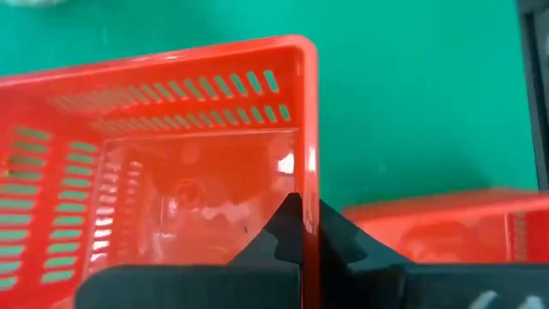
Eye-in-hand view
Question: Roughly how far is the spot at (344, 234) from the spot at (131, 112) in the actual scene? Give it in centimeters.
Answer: 12.0 cm

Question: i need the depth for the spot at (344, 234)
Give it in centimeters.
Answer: 6.9 cm

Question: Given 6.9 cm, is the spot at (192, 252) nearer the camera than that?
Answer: no

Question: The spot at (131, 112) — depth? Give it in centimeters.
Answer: 13.8 cm

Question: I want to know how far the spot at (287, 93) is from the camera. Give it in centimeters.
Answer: 11.7 cm

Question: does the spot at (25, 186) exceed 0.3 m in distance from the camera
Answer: no

